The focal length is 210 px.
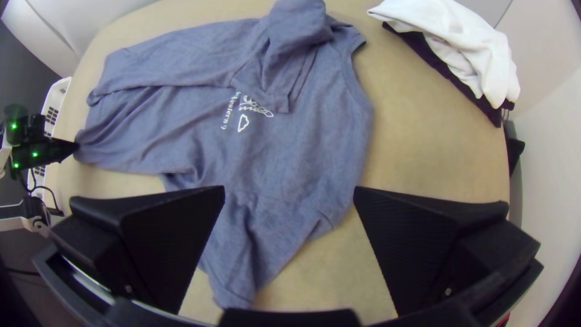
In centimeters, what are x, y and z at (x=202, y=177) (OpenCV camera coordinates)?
(-11.1, 4.9, 24.1)

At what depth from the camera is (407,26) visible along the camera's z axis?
22.3 cm

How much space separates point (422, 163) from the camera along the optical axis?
228 mm

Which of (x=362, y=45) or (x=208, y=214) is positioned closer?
(x=208, y=214)

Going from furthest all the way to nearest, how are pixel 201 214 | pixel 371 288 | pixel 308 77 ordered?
pixel 308 77
pixel 371 288
pixel 201 214

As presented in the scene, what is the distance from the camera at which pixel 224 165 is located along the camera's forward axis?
246mm

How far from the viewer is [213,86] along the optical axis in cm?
28.7

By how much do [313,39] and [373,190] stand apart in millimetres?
228

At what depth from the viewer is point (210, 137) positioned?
10.39 inches

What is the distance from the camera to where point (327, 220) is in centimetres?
19.9

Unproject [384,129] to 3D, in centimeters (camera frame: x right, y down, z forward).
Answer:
(11.8, -1.1, 24.6)

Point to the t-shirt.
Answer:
(284, 157)

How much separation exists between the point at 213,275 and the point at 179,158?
0.520 feet

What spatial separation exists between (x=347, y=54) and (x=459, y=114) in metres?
0.198

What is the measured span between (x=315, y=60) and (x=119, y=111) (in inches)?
14.32

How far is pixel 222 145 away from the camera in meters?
0.257

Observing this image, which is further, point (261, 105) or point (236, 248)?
point (261, 105)

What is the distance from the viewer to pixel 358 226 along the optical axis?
21.5 centimetres
